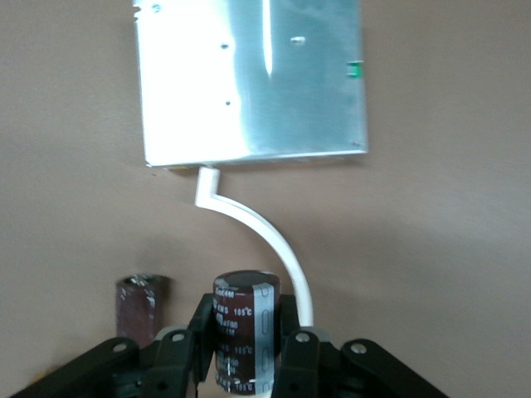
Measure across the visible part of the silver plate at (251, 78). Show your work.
Actual size ≈ 13.0 cm
Opposite edges: (140, 84), (362, 71)
Size in pixels = √((362 − 140)² + (84 − 71)²) = 222 px
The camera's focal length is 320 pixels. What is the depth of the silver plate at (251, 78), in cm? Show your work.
Distance = focal length × actual size ÷ size in pixels = 320 × 13.0 ÷ 222 = 18.7 cm
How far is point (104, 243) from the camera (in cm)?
22.9
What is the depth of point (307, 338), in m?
0.117
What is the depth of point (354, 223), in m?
0.231
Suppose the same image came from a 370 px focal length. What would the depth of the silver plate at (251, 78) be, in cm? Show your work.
Distance = focal length × actual size ÷ size in pixels = 370 × 13.0 ÷ 222 = 21.7 cm
